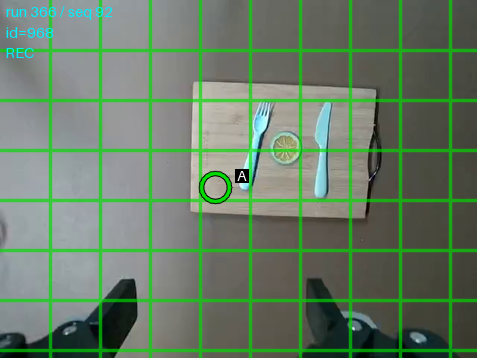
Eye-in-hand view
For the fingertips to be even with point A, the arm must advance 0.393 m.
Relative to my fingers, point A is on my left.
